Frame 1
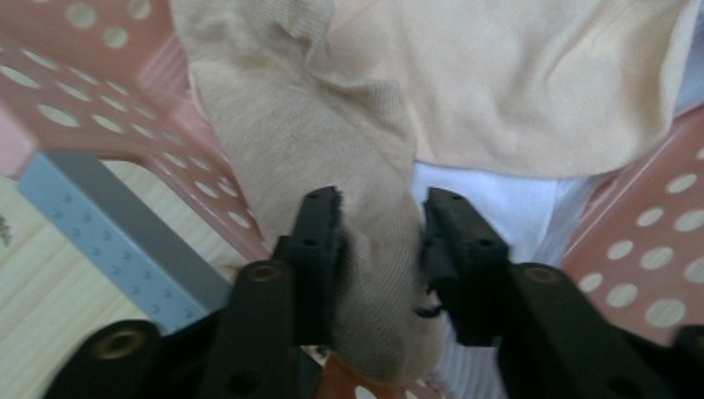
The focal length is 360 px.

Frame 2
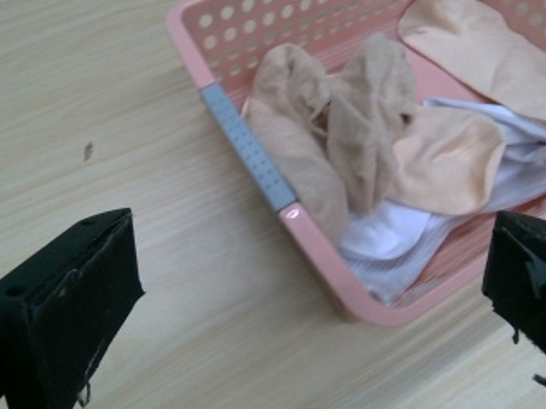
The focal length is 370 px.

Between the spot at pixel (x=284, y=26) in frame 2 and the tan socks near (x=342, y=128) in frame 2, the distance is 10.4 centimetres.
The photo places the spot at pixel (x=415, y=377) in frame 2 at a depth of 21.0 centimetres.
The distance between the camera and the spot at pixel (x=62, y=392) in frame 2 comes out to 6.4 centimetres.
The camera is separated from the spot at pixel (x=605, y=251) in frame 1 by 12.8 centimetres.
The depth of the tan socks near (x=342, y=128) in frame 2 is 21.4 centimetres.
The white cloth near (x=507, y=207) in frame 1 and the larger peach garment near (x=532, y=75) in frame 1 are 4.7 centimetres apart.
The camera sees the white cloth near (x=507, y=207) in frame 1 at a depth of 13.4 centimetres.
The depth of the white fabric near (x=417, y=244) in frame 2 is 22.8 centimetres.
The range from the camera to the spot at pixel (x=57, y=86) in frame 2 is 29.8 centimetres.
